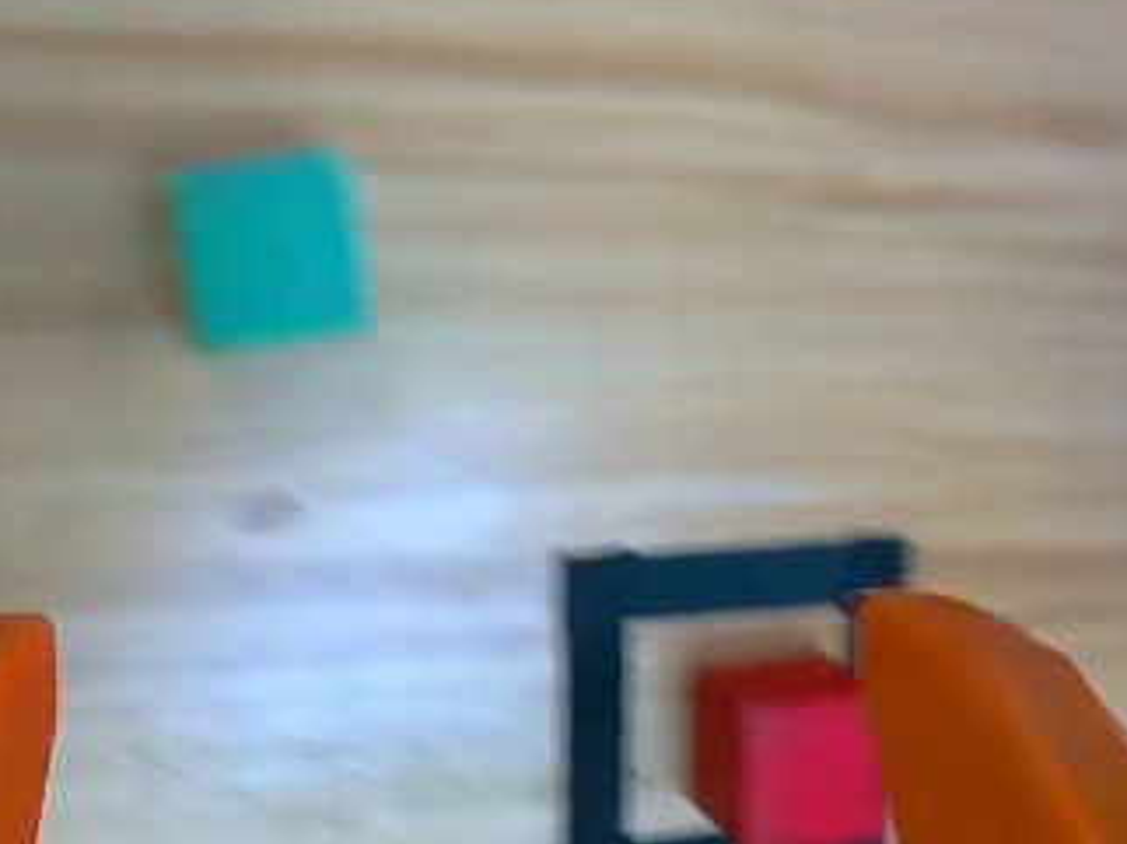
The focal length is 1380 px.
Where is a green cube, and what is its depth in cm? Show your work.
Pixel: (264, 225)
Edges: (256, 159), (281, 336)
Size in the image = sqrt((281 - 256)^2 + (336 - 159)^2) = 179 px
Physical size ≈ 3.8 cm
Distance from the camera = focal length * physical size / size in the image = 1380 * 3.8 / 179 = 29.3 cm
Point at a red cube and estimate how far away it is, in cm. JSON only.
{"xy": [785, 786], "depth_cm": 34.6}
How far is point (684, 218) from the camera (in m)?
0.36
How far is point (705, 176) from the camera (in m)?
0.35
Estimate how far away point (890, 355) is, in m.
0.37
